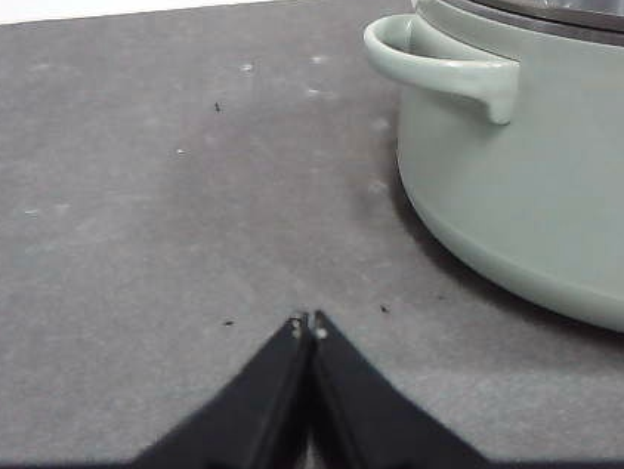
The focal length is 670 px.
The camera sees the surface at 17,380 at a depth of 292mm.
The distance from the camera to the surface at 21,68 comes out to 611mm.
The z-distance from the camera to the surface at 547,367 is 282mm.
